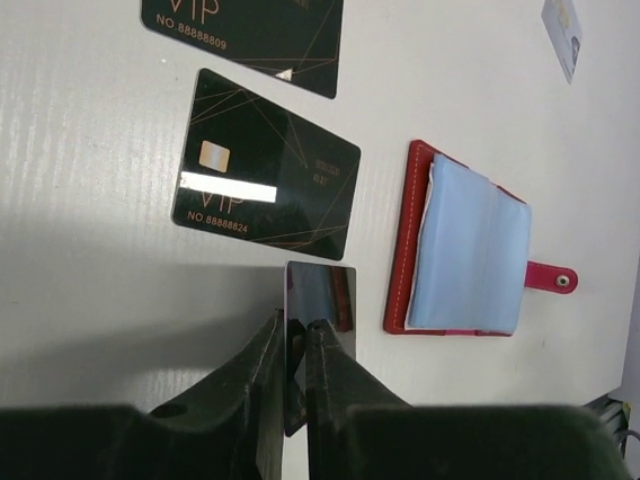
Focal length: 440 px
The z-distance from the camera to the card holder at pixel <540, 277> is 35.1 centimeters.
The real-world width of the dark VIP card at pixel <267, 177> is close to 5.3 centimeters.
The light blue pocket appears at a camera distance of 27.0 centimeters.
